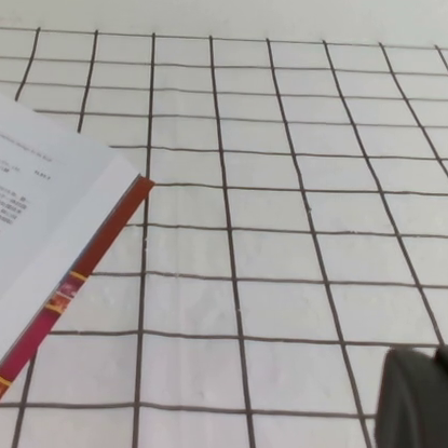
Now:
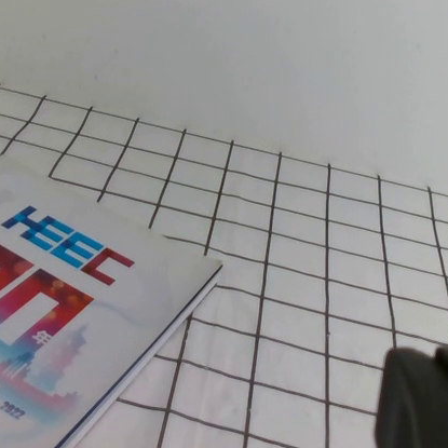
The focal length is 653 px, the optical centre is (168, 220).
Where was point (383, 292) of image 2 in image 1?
[359, 155]
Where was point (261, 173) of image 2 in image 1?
[194, 60]
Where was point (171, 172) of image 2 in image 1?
[90, 77]
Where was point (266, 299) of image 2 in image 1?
[229, 188]
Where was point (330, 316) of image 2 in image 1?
[307, 191]
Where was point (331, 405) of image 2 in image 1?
[332, 284]
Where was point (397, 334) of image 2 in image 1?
[386, 194]
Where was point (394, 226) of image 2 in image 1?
[354, 87]
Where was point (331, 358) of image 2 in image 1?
[319, 235]
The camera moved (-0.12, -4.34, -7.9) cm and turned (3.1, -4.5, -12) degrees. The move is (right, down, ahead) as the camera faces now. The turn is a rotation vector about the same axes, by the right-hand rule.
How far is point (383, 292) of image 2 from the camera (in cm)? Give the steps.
In image 1: (359, 155)
Lens distortion: small
Without the rotation = (359, 155) rotated by (-3.1, 4.5, 12) degrees = (421, 237)
Parallax in y = 237 - 292 = -55 px
Pixels from centre = 237 - 220 = 17 px
Depth = (focal length × move down - pixels from centre × move ahead) / parallax = (653 × (-4.34) - 17 × (-7.9)) / (-55) = (-2834.02 - (-134.3)) / (-55) = -2699.72 / (-55) = 49.1 cm
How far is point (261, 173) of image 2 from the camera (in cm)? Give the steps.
In image 1: (194, 60)
Lens distortion: small
Without the rotation = (194, 60) rotated by (-3.1, 4.5, 12) degrees = (274, 110)
Parallax in y = 110 - 173 = -63 px
Pixels from centre = 110 - 220 = -110 px
Depth = (focal length × move down - pixels from centre × move ahead) / parallax = (653 × (-4.34) - (-110) × (-7.9)) / (-63) = (-2834.02 - 869) / (-63) = -3703.02 / (-63) = 58.8 cm
